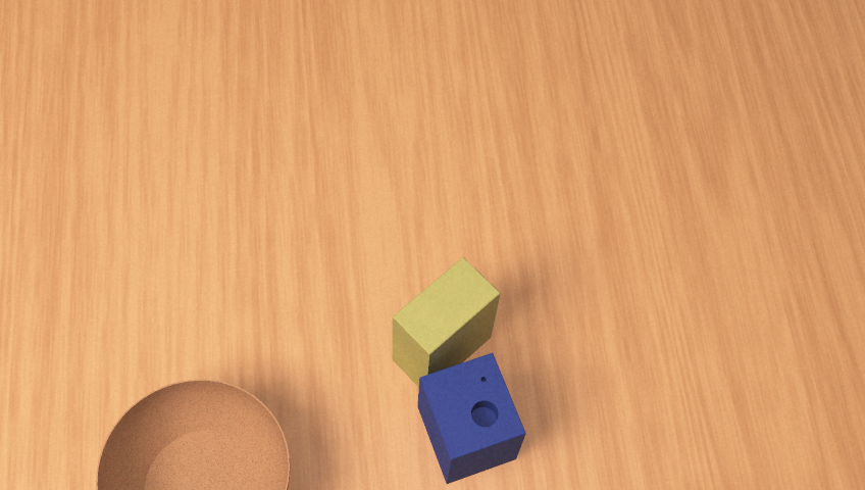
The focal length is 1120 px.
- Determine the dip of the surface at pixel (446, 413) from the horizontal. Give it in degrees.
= 0
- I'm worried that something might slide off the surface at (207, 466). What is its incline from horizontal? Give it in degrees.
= 0
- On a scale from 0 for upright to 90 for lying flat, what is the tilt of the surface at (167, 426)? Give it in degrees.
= 37
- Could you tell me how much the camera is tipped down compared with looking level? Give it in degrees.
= 64
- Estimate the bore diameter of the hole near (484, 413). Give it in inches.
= 0.9
